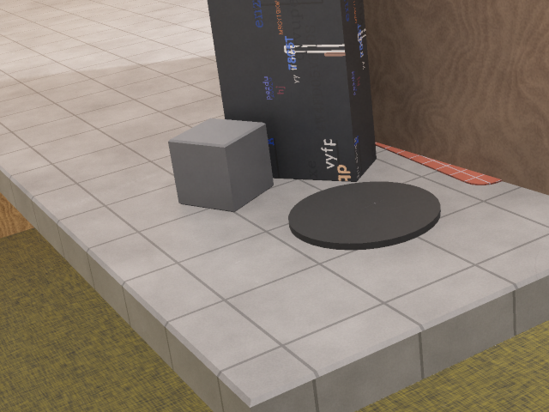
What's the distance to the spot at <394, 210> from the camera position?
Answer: 53.0 cm.
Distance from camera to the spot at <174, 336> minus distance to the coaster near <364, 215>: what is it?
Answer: -8.7 cm.
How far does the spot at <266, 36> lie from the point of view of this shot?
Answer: 57.2 cm.
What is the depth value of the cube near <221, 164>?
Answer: 55.6 cm.
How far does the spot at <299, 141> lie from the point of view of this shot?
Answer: 59.2 cm.
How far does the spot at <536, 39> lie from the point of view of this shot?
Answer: 50.4 cm.
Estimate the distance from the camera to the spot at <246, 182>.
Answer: 57.2 cm.
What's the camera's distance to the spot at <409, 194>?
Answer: 54.9 cm.
